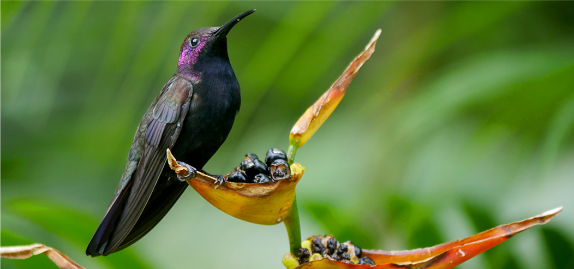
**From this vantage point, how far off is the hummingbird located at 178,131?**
228 mm

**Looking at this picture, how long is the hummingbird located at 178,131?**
121 mm

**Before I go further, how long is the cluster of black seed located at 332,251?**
28 mm

